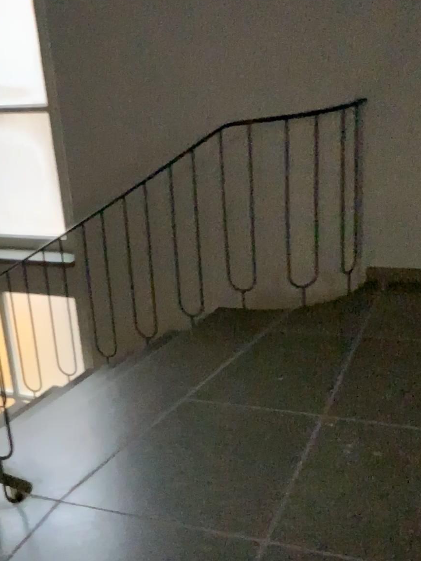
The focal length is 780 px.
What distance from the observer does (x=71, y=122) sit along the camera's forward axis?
14.4 feet

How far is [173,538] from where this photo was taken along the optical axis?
2.21 metres

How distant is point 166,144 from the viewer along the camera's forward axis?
4.23 meters

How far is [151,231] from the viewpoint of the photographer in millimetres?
4408

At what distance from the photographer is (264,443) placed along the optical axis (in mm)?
2666

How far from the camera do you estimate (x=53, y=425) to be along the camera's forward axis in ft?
9.80

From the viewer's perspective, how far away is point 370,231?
400 cm

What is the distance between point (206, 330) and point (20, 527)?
5.18ft

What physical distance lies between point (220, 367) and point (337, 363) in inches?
18.9

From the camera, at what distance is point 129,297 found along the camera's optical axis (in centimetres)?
451

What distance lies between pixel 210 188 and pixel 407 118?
1.07 metres

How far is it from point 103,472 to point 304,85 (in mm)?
2209

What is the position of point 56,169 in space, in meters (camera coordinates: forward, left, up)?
(4.54, 0.90, 0.65)

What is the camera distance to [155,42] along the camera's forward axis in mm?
4056

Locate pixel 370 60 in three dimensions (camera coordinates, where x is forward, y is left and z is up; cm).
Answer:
(372, -75, 103)

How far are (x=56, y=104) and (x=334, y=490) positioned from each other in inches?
113

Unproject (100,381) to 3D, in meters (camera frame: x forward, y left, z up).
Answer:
(3.36, 0.48, -0.44)
